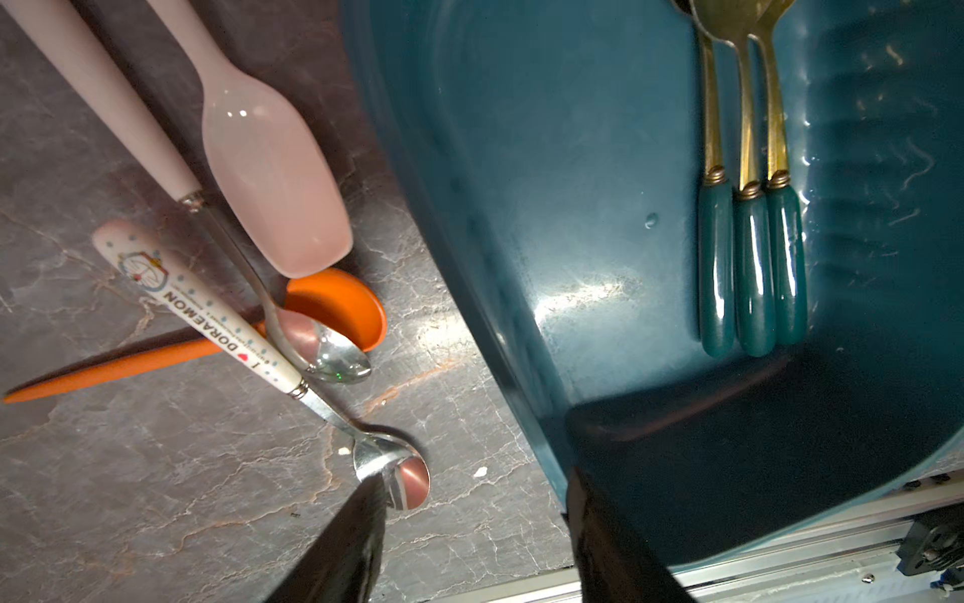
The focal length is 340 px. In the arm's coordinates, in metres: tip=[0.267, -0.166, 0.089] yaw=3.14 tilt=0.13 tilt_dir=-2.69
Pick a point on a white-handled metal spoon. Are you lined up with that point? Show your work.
White-handled metal spoon: at (383, 455)
Spot straight below the gripper: (460, 343)
Gap right in the picture: about -0.042 m
Gap up in the picture: about -0.055 m
Picture right, in the arm's axes = (cos(yaw), sin(yaw)) = (cos(3.14), sin(3.14)) = (-1.000, 0.002)
Picture up, in the arm's axes = (-sin(yaw), cos(yaw)) = (-0.002, -1.000)
Move = gap right * picture right + gap up * picture up = -0.042 * (-1.000, 0.002) + (-0.055) * (-0.002, -1.000) = (0.042, 0.055) m
Goal = tip + move = (0.267, -0.166) + (0.042, 0.055) = (0.309, -0.111) m
Length of the move = sqrt(0.042^2 + 0.055^2) = 0.069 m
Lined up (within 0.02 m)? 0.069 >= 0.02, so no
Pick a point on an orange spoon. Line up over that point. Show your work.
Orange spoon: at (329, 296)
Spot straight below the gripper: (460, 343)
Gap right in the picture: about -0.052 m
Gap up in the picture: about 0.031 m
Picture right, in the arm's axes = (cos(yaw), sin(yaw)) = (cos(3.14), sin(3.14)) = (-1.000, 0.002)
Picture up, in the arm's axes = (-sin(yaw), cos(yaw)) = (-0.002, -1.000)
Move = gap right * picture right + gap up * picture up = -0.052 * (-1.000, 0.002) + 0.031 * (-0.002, -1.000) = (0.052, -0.031) m
Goal = tip + move = (0.267, -0.166) + (0.052, -0.031) = (0.319, -0.197) m
Length of the move = sqrt(0.052^2 + (-0.031)^2) = 0.061 m
Lined up to begin with (within 0.02 m)? 0.061 >= 0.02, so no
